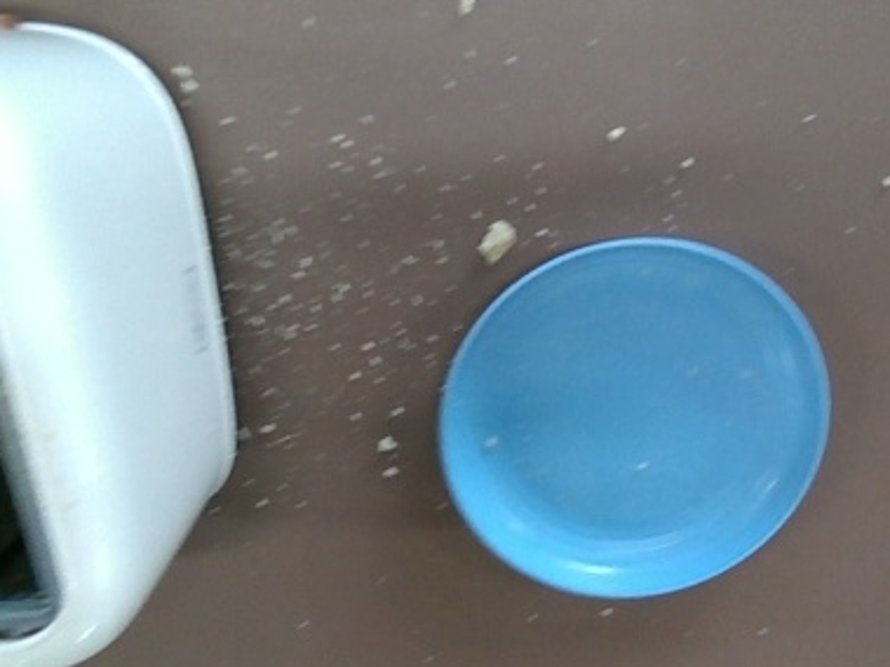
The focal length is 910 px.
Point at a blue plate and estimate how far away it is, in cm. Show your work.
Pixel: (635, 416)
Edges: (440, 416), (827, 416)
Apparent size = 827 - 440 = 387 px
Real size ≈ 19.6 cm
Distance from the camera = focal length × real size / apparent size = 910 × 19.6 / 387 = 46.1 cm
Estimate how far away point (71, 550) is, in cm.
31.4
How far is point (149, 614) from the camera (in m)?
0.513
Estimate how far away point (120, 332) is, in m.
0.321
